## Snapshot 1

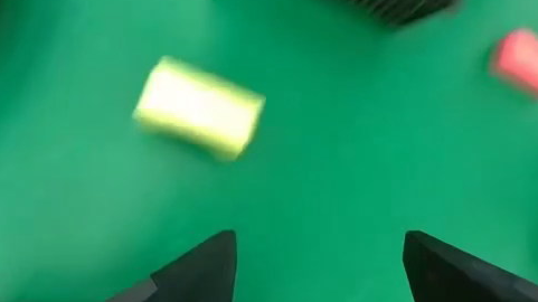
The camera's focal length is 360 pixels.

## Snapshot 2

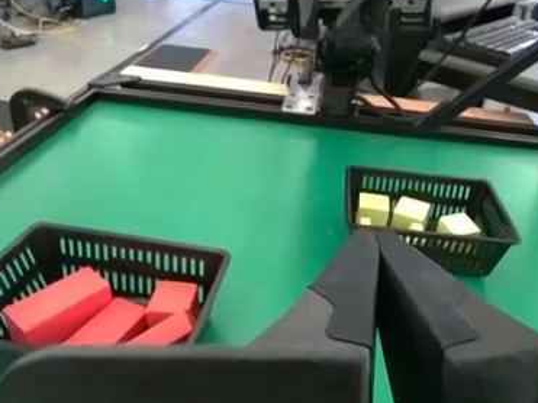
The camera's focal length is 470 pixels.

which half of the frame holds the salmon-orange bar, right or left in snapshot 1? right
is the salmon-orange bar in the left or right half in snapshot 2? left
